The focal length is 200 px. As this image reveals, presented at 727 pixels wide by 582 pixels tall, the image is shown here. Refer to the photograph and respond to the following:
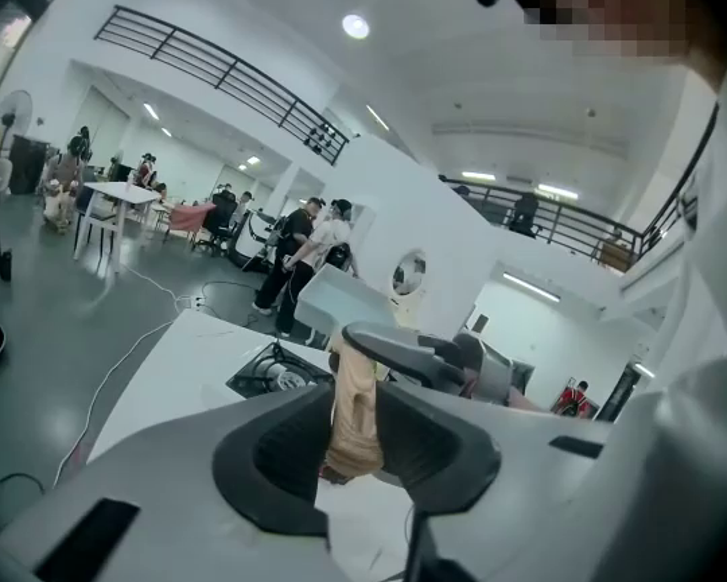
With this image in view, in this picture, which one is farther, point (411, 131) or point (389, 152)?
point (411, 131)

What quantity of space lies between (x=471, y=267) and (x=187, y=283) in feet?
10.748

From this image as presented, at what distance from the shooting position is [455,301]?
2.203 metres

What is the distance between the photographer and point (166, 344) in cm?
38.0

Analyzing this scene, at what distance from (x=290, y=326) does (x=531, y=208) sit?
470.1 cm

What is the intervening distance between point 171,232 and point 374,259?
3.939m

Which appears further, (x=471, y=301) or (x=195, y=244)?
(x=195, y=244)

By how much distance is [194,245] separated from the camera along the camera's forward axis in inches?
115.75

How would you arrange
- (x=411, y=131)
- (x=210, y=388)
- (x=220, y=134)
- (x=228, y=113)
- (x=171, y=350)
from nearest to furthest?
(x=210, y=388)
(x=171, y=350)
(x=228, y=113)
(x=220, y=134)
(x=411, y=131)

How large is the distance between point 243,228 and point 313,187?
97.94 inches

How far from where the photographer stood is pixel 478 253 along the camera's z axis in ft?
6.993

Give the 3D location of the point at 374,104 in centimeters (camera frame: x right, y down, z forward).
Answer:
(40.1, -518.2, 449.6)

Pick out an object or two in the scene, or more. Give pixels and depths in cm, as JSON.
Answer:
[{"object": "stove", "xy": [271, 373], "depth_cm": 43.0}]

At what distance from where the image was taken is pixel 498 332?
13.272 ft

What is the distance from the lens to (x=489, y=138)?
4.585 meters

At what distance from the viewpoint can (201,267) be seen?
2430 millimetres

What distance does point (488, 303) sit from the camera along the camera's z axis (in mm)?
4266

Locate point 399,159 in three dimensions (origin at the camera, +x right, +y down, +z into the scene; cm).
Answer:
(62.8, -221.9, 309.2)
